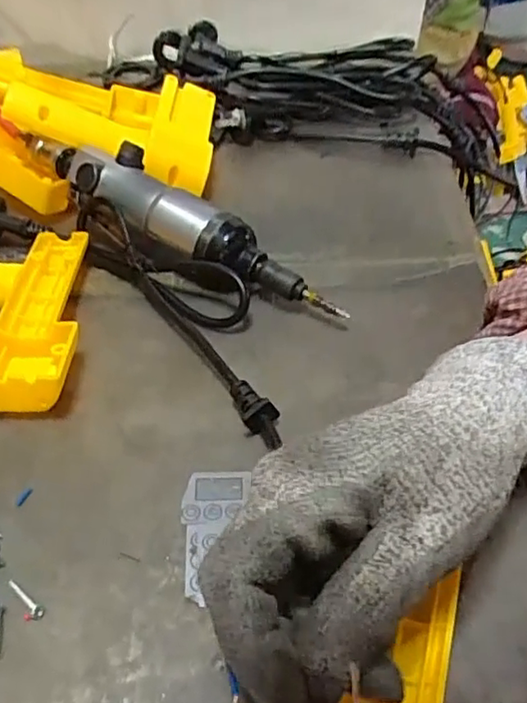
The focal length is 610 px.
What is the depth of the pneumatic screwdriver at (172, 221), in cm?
39.5
